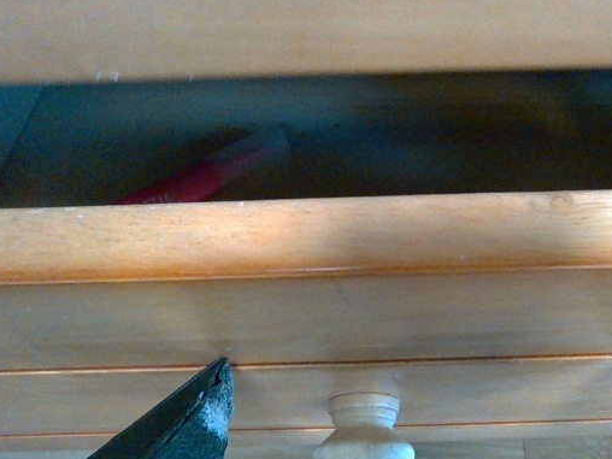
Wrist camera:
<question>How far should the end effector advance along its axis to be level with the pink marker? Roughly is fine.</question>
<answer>It's 13 cm.</answer>
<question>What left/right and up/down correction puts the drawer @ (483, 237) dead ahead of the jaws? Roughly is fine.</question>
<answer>Slide 1 cm right and 4 cm up.</answer>
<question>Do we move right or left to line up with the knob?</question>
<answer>Left, judging by the image.</answer>
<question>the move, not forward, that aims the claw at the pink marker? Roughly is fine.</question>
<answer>Translate 6 cm left and 1 cm up.</answer>
